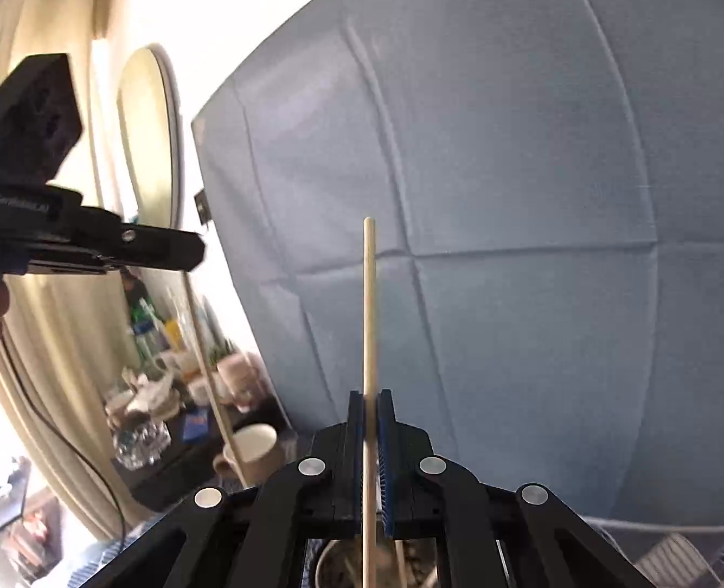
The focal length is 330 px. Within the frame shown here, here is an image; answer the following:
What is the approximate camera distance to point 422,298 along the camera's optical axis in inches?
11.77

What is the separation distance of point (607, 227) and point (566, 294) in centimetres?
5.9

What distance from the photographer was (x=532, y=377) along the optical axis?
0.819ft

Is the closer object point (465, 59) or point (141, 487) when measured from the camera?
point (465, 59)

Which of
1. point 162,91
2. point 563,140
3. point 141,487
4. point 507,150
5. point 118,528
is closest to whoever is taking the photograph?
point 563,140

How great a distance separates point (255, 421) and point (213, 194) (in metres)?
0.415

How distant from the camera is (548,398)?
0.244 meters

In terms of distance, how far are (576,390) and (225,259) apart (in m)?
0.535

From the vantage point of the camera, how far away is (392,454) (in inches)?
3.28

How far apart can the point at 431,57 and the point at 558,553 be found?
0.956 feet

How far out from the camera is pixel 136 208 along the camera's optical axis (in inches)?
37.74

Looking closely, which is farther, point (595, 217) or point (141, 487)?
point (141, 487)

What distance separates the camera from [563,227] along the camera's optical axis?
19.7cm

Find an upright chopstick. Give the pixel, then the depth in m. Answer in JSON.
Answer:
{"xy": [369, 391], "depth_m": 0.121}

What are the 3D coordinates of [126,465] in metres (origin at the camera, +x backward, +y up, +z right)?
(-0.439, -0.304, -0.437)

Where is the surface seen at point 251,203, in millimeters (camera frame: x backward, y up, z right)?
(-426, 125, -149)

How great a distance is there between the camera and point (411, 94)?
23.5 centimetres

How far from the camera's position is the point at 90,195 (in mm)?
814
